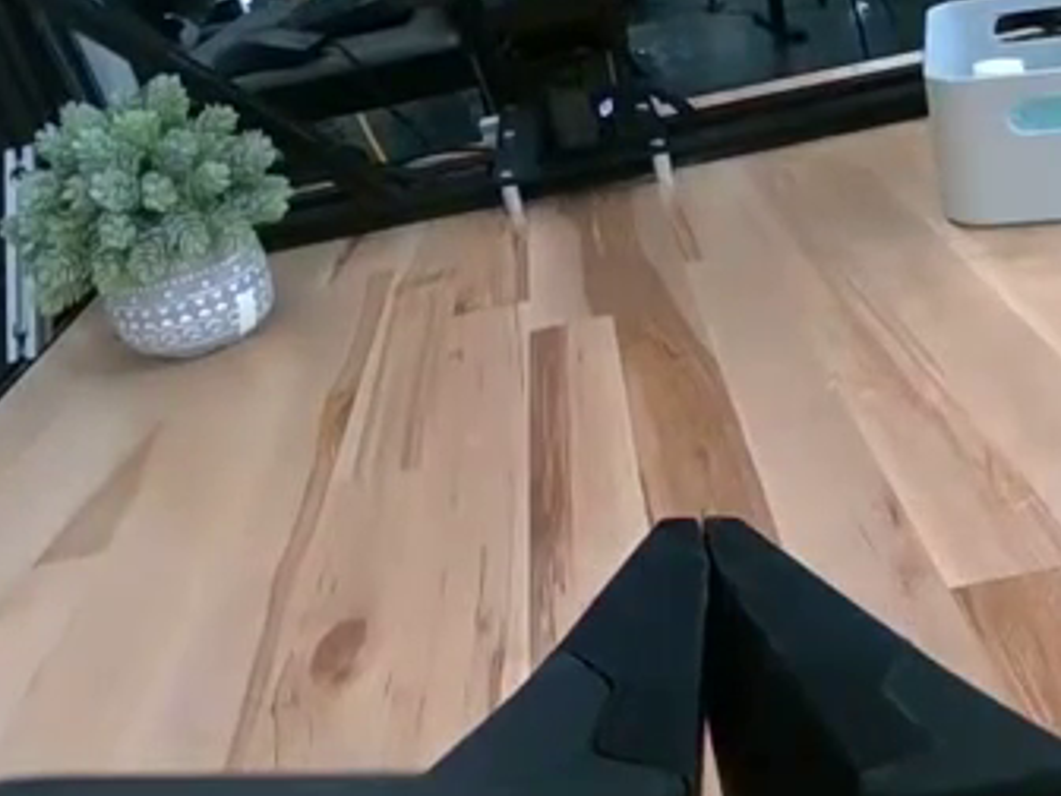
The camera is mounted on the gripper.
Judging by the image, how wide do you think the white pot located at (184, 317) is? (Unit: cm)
About 4.7 cm, judging by the image.

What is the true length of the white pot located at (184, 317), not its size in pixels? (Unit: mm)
It measures roughly 85 mm.

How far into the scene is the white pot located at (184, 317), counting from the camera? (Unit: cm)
It's 56.3 cm away.

